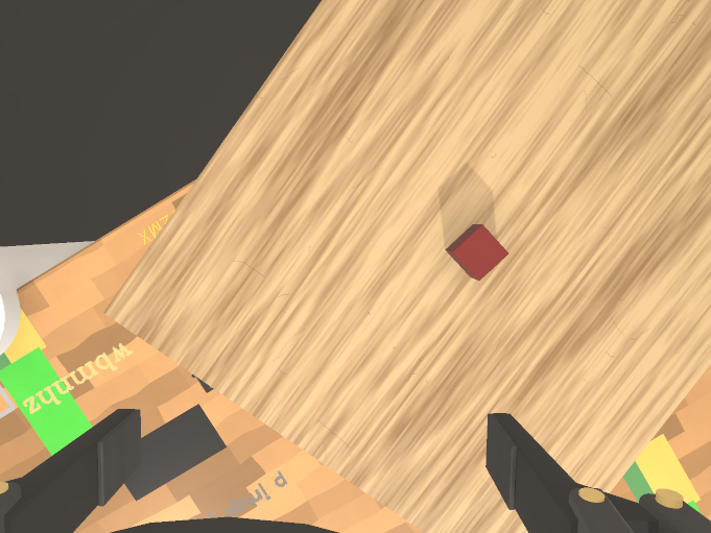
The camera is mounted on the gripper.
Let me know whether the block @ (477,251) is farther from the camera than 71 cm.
no

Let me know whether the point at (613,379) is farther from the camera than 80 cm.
no

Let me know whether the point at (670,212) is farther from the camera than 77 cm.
no

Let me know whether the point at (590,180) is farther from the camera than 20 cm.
yes

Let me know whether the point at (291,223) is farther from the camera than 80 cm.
no

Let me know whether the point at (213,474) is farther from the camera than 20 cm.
yes

